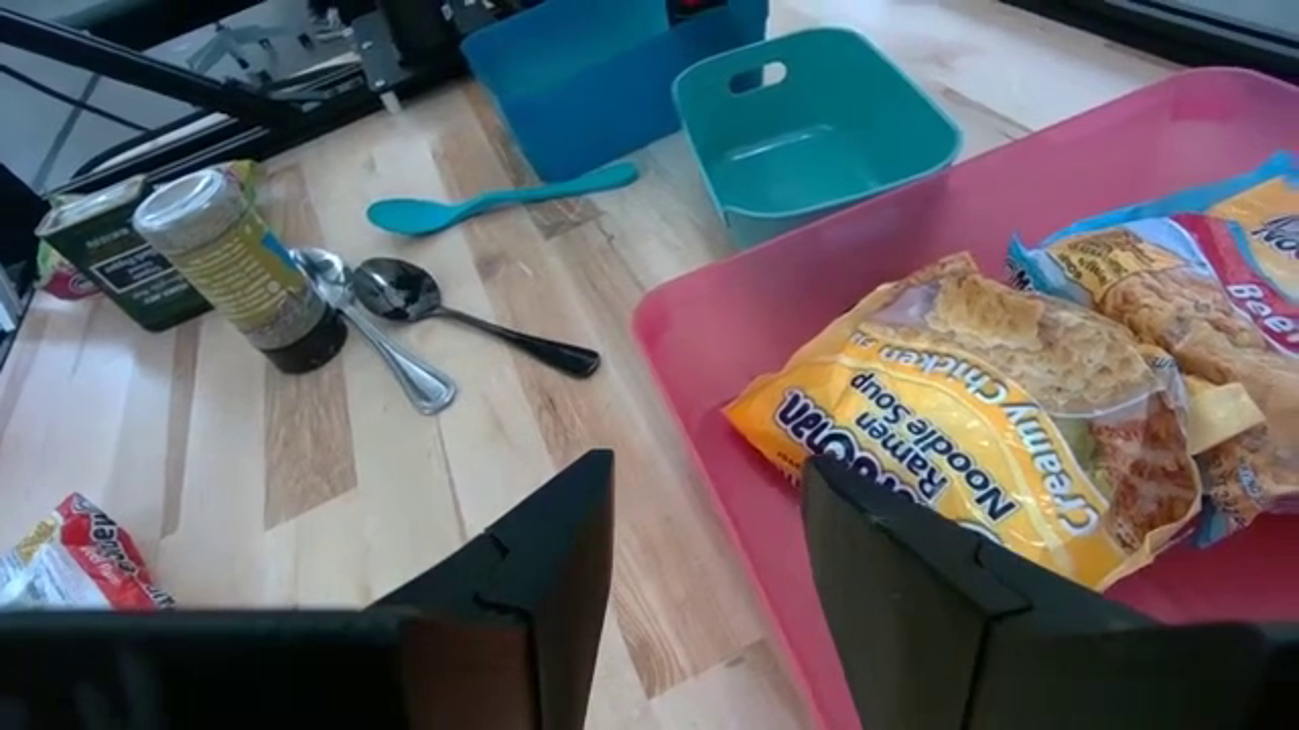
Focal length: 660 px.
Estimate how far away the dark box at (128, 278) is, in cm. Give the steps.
Physical size ≈ 8.7 cm
Edge pixels: (89, 196), (154, 331)
Size in pixels = √((154 - 89)² + (331 - 196)²) = 150 px
Depth = focal length × physical size / size in pixels = 660 × 8.7 / 150 = 38.3 cm
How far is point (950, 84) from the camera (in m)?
0.41
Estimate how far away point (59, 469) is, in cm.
36.2
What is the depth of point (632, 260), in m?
0.36
